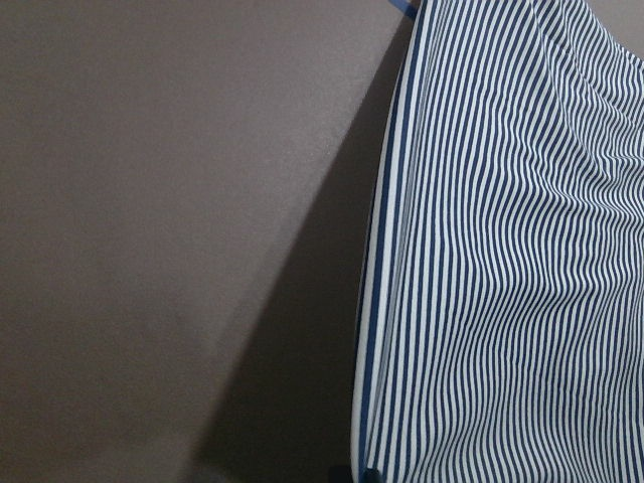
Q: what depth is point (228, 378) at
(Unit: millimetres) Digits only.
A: 193
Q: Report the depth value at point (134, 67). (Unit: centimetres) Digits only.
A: 19.8
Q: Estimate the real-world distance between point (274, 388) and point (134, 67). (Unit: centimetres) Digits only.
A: 14.9
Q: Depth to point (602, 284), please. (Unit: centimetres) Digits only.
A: 30.8
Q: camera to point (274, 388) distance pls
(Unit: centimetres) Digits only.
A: 20.2
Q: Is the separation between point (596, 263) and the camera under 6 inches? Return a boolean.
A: False
